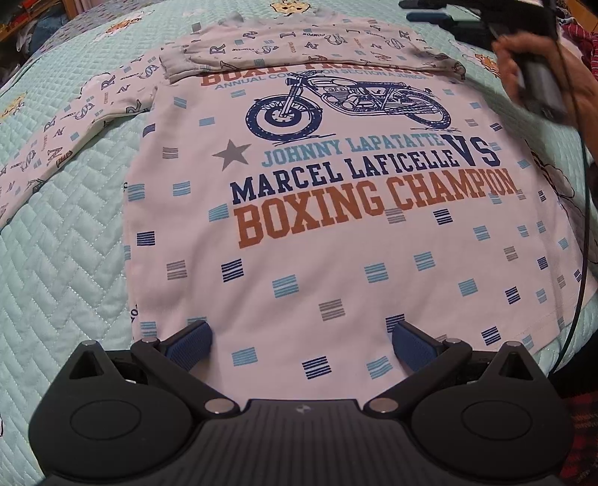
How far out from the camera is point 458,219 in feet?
0.545

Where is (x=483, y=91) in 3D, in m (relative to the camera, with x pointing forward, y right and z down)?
(0.258, 0.238, -0.219)

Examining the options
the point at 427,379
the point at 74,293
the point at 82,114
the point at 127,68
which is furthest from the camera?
the point at 127,68

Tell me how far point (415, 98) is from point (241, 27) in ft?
0.831

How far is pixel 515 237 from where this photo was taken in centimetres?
16.5

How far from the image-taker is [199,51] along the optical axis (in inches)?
9.35

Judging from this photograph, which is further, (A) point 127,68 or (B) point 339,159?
(A) point 127,68

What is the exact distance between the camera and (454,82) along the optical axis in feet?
0.811

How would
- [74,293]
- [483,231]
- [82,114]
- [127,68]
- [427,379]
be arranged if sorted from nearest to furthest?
[427,379]
[74,293]
[483,231]
[82,114]
[127,68]

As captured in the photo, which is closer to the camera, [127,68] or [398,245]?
[398,245]

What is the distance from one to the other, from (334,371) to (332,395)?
0.040 ft

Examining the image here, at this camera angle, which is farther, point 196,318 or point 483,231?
point 483,231

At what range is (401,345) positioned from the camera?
124 millimetres

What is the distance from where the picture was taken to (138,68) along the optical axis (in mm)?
237

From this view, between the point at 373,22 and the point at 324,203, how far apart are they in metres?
0.369

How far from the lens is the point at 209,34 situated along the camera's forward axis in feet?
0.870

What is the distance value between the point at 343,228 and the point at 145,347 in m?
0.119

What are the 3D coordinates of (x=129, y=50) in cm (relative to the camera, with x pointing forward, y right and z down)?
(27.5, -26.7, -32.0)

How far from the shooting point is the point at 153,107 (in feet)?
0.592

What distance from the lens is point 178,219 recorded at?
15.5 centimetres

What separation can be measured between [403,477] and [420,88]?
310mm

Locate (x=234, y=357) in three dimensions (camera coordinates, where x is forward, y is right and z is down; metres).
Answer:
(0.129, -0.034, 0.049)

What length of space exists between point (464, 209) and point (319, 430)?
0.175 m
